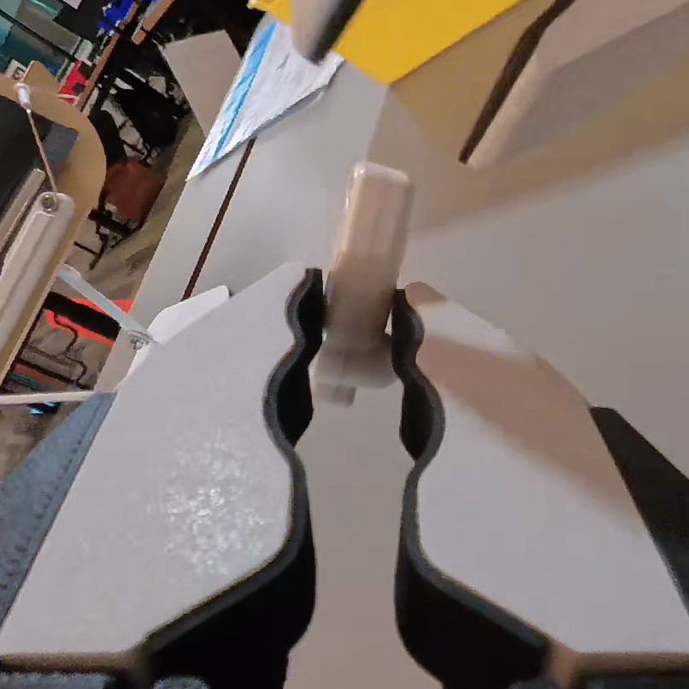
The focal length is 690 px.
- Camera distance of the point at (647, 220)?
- approximately 234 mm
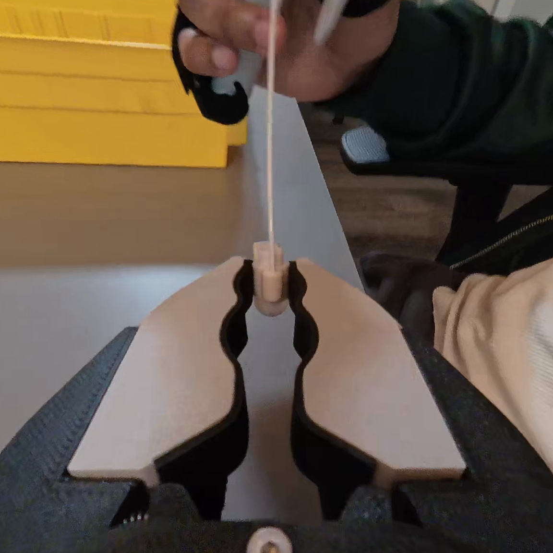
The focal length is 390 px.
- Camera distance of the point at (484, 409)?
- approximately 73 mm
